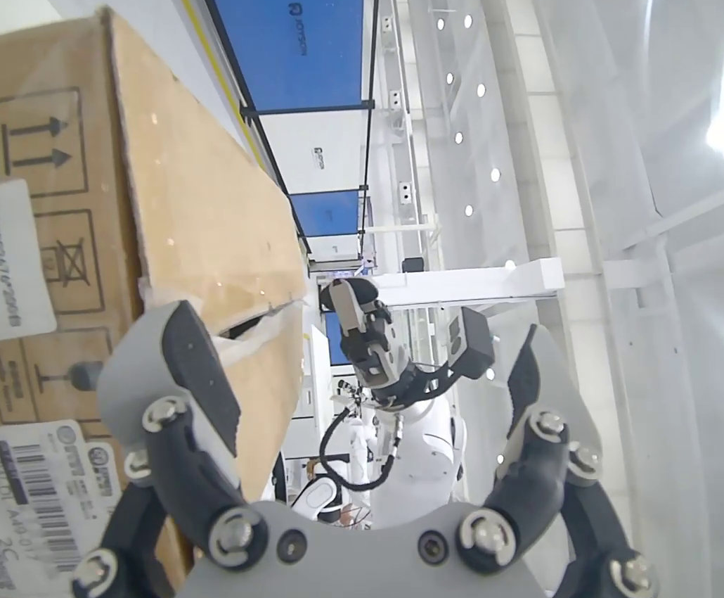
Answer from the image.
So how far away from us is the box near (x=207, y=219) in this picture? 0.5 feet.
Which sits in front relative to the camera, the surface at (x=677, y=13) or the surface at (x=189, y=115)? The surface at (x=189, y=115).
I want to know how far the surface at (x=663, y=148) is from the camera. 13.0 feet.
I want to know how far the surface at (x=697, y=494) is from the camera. 12.0 feet.
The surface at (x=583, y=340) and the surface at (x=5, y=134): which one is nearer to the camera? The surface at (x=5, y=134).
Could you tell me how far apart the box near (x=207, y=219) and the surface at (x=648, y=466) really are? 20.9 feet.
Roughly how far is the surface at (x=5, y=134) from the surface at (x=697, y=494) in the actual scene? 19.8 feet.
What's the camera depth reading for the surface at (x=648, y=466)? 14.4 feet.
